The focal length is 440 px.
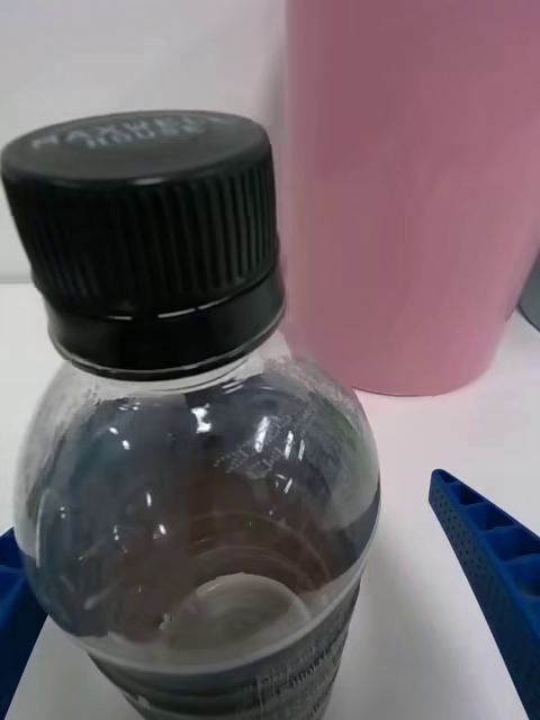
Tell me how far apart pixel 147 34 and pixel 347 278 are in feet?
0.710

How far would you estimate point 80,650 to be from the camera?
17.1 cm

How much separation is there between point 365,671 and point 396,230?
187 mm

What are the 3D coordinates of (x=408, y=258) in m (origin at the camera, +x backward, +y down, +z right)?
(-0.219, -0.052, 0.070)

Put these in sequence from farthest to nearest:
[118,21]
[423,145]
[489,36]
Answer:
[118,21] > [423,145] > [489,36]

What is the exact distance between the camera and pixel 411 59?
0.167 metres

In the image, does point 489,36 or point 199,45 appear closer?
point 489,36

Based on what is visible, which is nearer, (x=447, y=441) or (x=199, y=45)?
(x=447, y=441)

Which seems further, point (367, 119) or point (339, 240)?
point (339, 240)

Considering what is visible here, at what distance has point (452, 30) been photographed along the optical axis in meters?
0.158

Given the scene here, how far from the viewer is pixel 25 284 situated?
40.3cm

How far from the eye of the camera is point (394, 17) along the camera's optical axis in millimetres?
161

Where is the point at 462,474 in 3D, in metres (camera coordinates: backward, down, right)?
(-0.232, 0.059, 0.103)

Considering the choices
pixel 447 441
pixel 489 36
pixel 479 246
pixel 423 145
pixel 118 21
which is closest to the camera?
pixel 489 36

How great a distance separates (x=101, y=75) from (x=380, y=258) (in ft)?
0.790

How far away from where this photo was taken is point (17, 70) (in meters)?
0.304

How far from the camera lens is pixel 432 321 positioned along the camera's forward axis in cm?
24.1

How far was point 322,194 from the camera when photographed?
8.76 inches

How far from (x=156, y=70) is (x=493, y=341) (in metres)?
0.289

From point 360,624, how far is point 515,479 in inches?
4.50

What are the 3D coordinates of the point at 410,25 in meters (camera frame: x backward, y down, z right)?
(-0.160, -0.124, 0.052)

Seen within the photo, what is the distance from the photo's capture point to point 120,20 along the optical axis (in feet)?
0.937

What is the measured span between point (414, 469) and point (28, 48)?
36.6 cm
